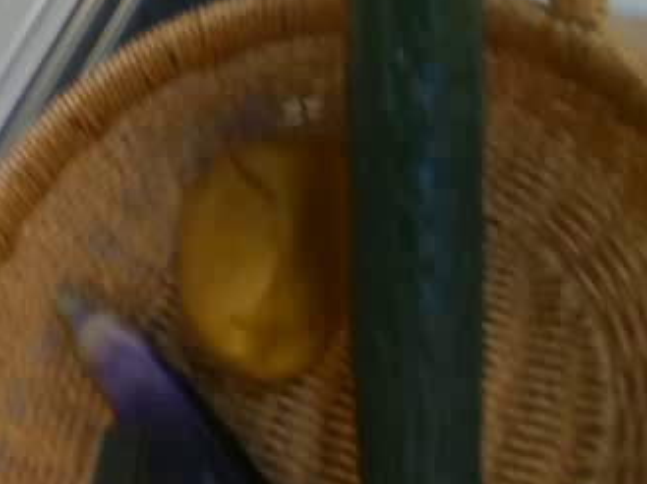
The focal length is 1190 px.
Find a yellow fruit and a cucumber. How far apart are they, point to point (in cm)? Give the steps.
Yellow fruit: at (264, 233), depth ≈ 38.1 cm
Cucumber: at (415, 20), depth ≈ 31.8 cm
Difference across the image ≈ 6.6 cm
Depth difference = 38.1 − 31.8 = 6.3 cm
Straight-line distance = √(difference across the image² + depth difference²) = √(6.6² + 6.3²) = 9.1 cm
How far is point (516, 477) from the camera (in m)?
0.385
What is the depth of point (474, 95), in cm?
32.8
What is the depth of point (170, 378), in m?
0.402
